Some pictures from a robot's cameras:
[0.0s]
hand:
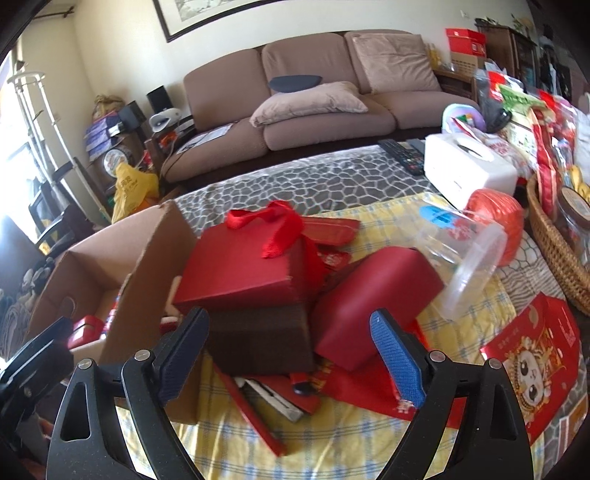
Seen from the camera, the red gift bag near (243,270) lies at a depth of 0.195 metres.
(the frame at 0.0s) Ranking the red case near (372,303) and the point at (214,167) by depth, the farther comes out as the point at (214,167).
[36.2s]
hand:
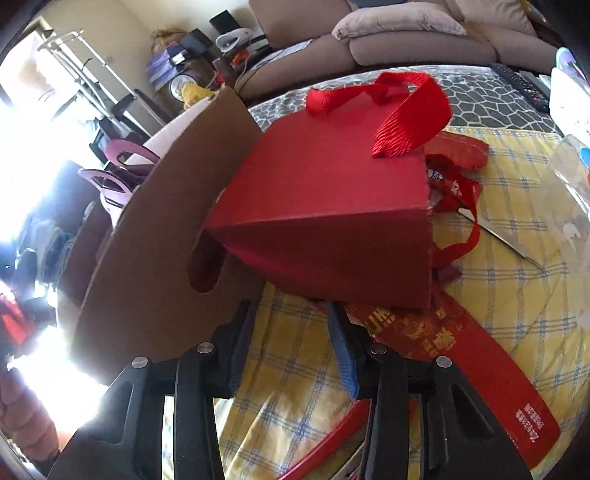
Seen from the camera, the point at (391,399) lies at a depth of 0.050 metres.
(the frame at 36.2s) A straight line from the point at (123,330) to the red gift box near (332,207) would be 0.128 metres long.
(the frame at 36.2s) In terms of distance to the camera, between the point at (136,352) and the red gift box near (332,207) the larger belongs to the point at (136,352).
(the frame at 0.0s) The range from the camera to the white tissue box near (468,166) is 0.256 metres.
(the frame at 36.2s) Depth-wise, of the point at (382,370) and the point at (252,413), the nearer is the point at (382,370).
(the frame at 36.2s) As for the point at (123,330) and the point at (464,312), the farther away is the point at (464,312).
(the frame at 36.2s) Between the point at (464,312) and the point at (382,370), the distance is 0.109 metres.
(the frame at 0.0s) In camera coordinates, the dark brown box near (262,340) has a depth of 0.174 metres.
